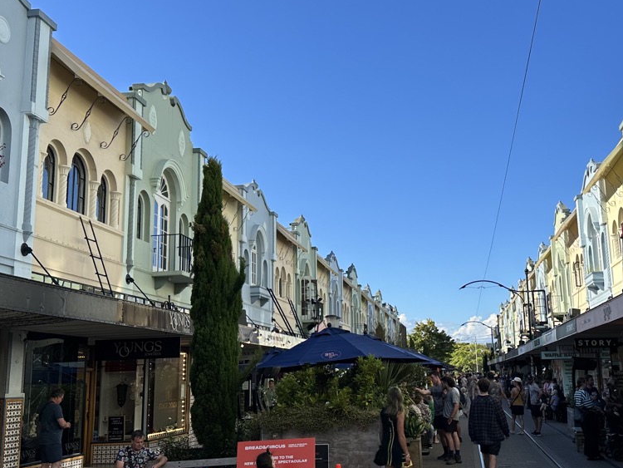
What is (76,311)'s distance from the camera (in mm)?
11289

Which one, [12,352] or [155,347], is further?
[155,347]

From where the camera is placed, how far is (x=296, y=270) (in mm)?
38875

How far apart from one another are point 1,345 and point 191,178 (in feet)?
32.7

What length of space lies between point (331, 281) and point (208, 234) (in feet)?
128

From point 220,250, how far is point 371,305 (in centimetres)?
6368

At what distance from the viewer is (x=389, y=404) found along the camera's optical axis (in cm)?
954

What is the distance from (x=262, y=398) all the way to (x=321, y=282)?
31.5 meters

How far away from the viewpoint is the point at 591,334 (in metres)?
22.1

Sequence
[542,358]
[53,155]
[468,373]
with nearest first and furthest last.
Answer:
[53,155], [542,358], [468,373]

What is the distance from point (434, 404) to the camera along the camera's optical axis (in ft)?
60.6

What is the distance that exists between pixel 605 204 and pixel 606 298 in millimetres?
3485

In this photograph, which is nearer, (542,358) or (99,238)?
(99,238)

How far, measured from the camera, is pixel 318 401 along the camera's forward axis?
11.0m

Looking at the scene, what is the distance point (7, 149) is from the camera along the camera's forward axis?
551 inches

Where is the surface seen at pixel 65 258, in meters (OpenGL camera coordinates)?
(-4.99, -0.50, -15.89)

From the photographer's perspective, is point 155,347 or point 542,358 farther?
point 542,358

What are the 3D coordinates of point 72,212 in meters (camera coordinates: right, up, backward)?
(-4.96, 0.45, -16.24)

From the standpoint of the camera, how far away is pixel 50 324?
12453 mm

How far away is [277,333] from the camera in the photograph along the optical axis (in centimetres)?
2252

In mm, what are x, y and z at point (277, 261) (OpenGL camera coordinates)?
(-1555, -1253, -35220)

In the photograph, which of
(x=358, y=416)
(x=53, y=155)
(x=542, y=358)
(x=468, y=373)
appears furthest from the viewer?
(x=468, y=373)

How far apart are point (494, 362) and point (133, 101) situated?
161 ft
